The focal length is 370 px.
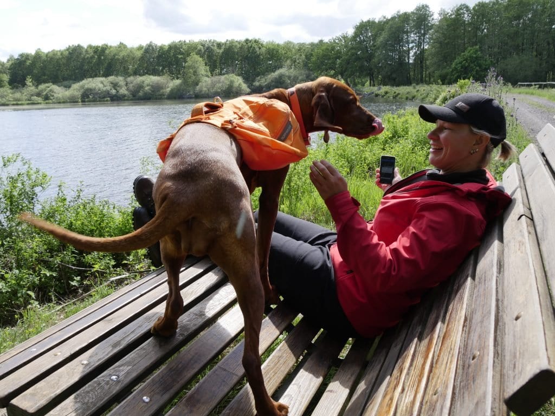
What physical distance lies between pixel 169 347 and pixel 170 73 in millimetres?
61359

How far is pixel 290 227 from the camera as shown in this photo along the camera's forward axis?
3.11 metres

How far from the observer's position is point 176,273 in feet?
7.20

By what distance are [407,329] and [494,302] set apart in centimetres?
76

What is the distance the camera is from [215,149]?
1897 mm

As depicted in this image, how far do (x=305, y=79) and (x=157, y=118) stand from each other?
66.2 ft

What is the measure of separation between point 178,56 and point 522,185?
67.0m

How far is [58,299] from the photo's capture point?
13.6 feet

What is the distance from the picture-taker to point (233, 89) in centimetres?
3281

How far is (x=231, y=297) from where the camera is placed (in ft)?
9.40

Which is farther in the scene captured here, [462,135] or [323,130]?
[323,130]

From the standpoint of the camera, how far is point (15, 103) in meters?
35.9

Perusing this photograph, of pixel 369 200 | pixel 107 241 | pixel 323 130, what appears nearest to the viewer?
pixel 107 241

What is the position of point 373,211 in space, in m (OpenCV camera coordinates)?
(1.28, 0.05, 4.97)

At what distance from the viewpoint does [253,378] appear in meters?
1.80

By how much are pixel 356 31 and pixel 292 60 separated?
62.9 ft

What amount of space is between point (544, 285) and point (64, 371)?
226 cm

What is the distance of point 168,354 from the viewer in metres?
2.25

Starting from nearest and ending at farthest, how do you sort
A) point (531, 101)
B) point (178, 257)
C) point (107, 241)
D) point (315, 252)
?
1. point (107, 241)
2. point (178, 257)
3. point (315, 252)
4. point (531, 101)

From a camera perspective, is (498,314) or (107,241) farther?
(107,241)

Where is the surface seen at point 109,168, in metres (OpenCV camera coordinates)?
(-4.28, -1.00, 9.51)

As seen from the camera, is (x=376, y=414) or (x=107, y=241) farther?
(x=107, y=241)

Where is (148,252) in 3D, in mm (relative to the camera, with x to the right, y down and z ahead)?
(-1319, 453, 3818)
